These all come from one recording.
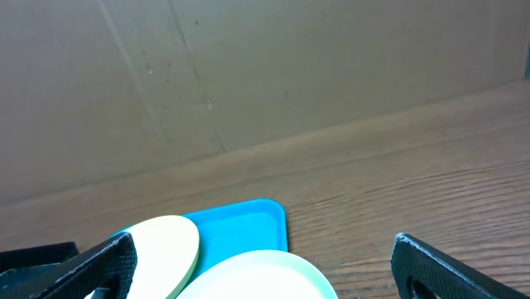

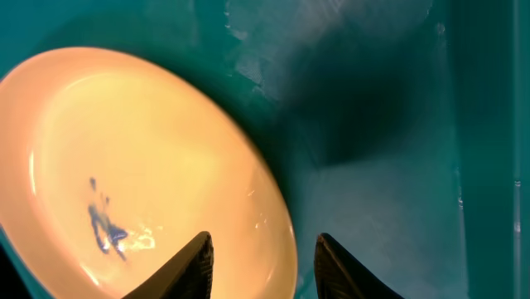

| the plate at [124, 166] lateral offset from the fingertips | Left by 3 inches. |
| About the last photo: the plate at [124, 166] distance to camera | 6 inches. |
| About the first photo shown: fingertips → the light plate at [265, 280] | 8 inches. |
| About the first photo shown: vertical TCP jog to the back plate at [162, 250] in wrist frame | Down by 9 inches. |
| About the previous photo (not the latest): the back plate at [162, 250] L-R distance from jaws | Left by 6 inches. |
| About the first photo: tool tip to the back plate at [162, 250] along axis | 9 inches. |
